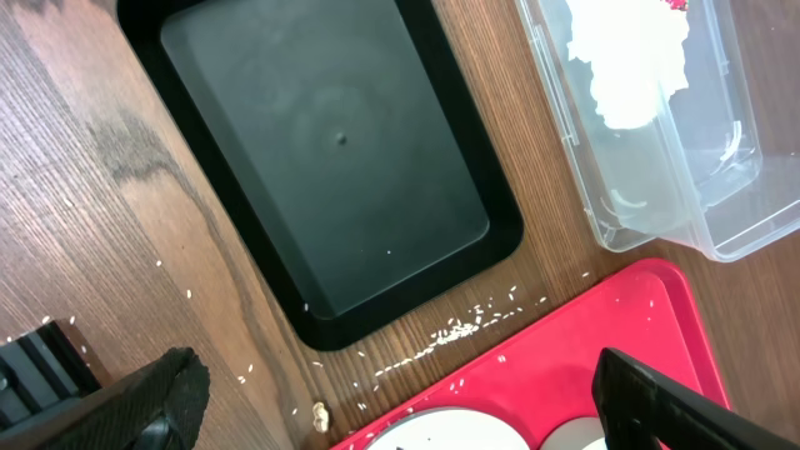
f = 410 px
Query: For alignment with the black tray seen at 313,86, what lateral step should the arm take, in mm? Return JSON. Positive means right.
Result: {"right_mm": -66}
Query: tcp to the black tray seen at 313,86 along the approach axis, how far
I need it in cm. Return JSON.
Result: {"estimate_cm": 24.7}
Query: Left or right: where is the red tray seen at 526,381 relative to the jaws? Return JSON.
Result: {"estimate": "right"}
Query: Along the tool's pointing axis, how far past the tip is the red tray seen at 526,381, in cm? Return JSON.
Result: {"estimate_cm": 20.1}
